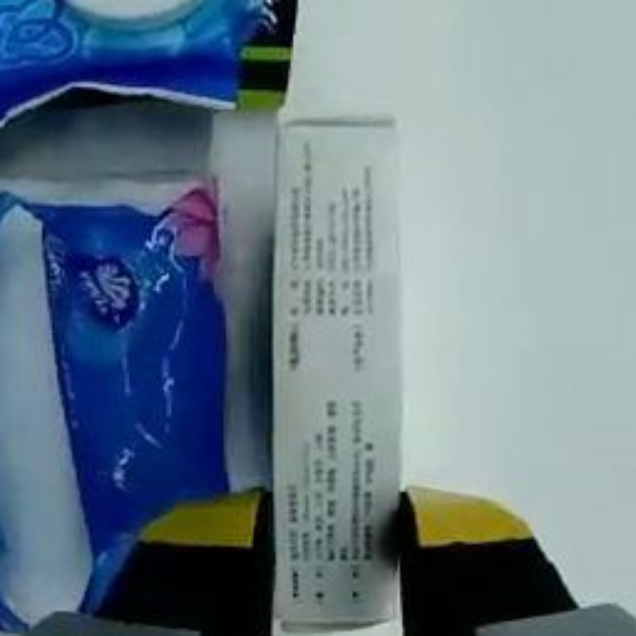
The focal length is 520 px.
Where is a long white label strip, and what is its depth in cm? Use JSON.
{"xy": [336, 249], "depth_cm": 11.5}
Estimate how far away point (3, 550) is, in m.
0.092
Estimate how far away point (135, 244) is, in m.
0.119
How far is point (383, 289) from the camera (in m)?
0.115
